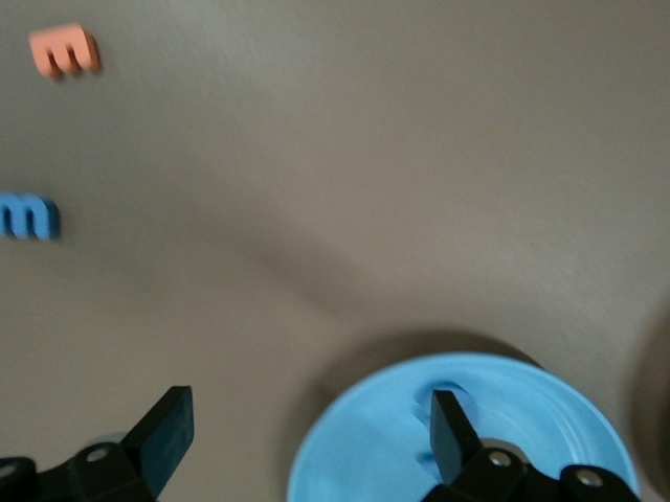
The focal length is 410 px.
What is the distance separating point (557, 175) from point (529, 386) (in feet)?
0.393

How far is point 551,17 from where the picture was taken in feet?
0.697

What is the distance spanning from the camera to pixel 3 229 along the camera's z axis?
0.238m

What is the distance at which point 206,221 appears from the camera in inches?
9.38

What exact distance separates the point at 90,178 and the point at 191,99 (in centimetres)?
7.7

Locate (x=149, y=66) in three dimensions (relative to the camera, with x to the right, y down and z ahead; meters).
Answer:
(-0.106, -0.107, 0.226)

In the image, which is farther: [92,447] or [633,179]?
[633,179]

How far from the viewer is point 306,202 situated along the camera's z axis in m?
0.234

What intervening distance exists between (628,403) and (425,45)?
9.49 inches

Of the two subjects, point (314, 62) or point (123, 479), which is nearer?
point (123, 479)

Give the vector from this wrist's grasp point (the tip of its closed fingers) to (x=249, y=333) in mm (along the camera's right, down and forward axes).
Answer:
(-44, -15, 83)

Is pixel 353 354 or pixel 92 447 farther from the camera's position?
pixel 353 354

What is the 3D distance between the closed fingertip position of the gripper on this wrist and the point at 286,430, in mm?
107

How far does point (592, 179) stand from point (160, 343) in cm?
27.1

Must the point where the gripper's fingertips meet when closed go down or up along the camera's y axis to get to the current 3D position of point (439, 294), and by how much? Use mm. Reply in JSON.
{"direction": "up", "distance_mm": 39}

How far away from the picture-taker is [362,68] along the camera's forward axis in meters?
0.221

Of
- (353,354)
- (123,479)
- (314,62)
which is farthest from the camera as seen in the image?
(353,354)

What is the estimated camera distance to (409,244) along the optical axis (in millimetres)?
234

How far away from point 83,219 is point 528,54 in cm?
27.0

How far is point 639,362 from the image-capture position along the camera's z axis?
23.8 centimetres

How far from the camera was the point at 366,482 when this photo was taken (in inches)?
9.94

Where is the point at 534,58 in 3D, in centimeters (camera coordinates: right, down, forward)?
(10.5, -10.6, 21.6)

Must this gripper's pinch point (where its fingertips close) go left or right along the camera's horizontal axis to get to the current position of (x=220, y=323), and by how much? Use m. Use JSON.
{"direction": "left", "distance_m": 0.062}

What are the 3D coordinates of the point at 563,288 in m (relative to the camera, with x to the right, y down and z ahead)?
(0.131, 0.019, 0.234)

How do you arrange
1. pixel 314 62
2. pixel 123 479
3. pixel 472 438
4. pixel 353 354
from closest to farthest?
pixel 123 479 < pixel 472 438 < pixel 314 62 < pixel 353 354

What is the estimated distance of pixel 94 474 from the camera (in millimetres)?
96

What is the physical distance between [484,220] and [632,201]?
0.082m
